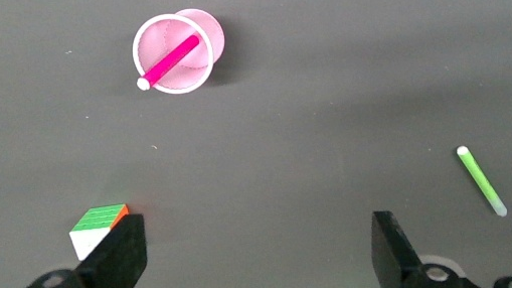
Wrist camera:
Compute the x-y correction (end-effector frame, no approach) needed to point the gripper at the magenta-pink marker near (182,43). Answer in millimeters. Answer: left by 114, up by 92
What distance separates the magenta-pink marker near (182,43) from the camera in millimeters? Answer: 470
